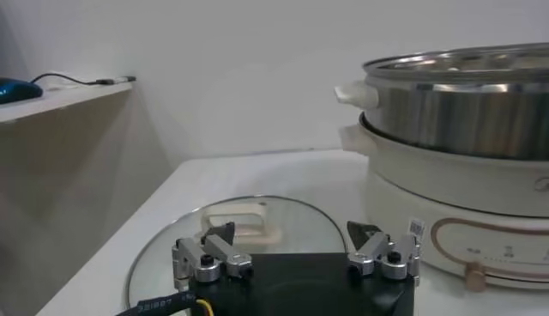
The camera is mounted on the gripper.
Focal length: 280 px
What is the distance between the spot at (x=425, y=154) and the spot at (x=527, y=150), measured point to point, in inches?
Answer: 3.0
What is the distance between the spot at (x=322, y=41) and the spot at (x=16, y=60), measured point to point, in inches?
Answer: 28.7
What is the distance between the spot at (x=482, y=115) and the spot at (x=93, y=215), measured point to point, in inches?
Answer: 37.5
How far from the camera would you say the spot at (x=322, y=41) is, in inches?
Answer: 24.3
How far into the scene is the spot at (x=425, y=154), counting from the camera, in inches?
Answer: 10.9
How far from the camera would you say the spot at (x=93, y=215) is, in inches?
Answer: 32.6
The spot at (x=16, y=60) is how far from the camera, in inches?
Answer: 26.5
